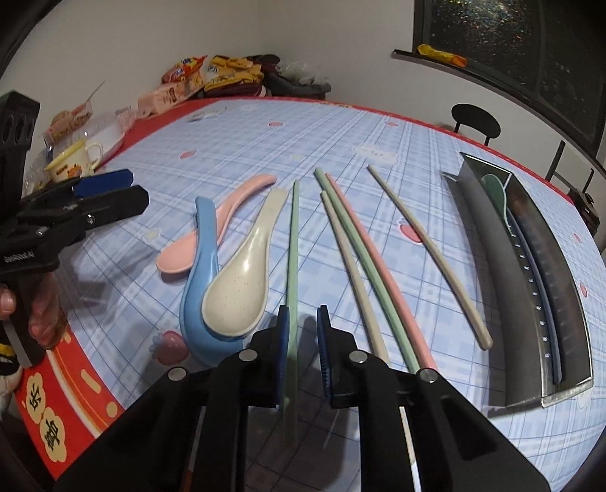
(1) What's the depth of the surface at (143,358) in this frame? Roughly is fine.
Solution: Depth: 12 cm.
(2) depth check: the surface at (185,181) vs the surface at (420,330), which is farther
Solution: I'd go with the surface at (185,181).
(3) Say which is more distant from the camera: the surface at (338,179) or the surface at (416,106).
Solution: The surface at (416,106) is the more distant one.
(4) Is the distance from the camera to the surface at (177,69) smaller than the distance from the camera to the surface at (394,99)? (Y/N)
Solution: Y
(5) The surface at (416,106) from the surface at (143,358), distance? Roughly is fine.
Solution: Somewhere around 133 cm.
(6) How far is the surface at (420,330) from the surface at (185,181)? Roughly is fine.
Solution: About 28 cm, straight-line.
